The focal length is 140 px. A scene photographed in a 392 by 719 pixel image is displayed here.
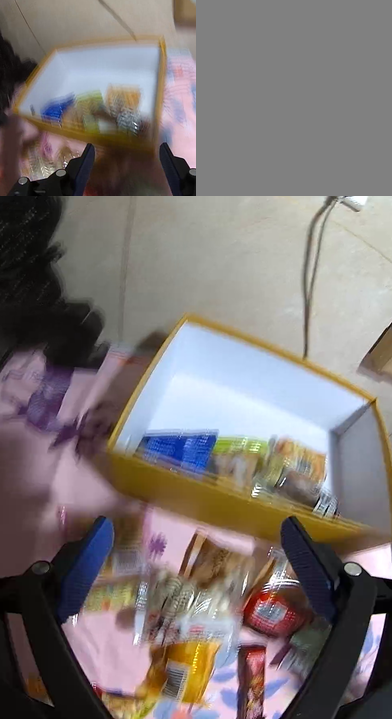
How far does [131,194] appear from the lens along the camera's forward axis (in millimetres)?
203

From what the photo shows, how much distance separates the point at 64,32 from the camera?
0.420m

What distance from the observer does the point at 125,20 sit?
0.355m

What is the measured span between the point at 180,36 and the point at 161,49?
0.194m

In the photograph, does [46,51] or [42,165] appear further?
[46,51]

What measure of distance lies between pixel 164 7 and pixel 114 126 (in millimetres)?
348

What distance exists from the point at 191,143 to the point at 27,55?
2.081ft

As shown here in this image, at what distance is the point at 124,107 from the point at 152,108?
6.5 cm

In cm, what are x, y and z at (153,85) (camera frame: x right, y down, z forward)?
(13.9, -3.3, 32.9)

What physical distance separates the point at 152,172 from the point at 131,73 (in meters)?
0.264

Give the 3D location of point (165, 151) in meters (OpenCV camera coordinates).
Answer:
(0.049, 0.040, 0.088)

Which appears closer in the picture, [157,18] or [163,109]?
[163,109]

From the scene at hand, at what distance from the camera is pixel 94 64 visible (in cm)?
40.0

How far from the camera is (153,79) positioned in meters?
0.339

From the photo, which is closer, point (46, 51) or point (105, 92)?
point (105, 92)

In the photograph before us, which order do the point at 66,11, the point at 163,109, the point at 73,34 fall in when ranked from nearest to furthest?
the point at 163,109, the point at 66,11, the point at 73,34

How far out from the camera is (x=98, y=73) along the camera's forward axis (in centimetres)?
42.6

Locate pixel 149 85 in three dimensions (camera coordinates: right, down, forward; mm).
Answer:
(129, -34, 334)

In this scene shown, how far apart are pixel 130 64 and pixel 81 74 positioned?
0.578ft

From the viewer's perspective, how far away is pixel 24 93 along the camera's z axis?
0.321 metres

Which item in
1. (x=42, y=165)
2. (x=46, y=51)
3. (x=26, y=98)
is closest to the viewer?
(x=42, y=165)

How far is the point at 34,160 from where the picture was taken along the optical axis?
28.8 cm

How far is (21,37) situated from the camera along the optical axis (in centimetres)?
44.2
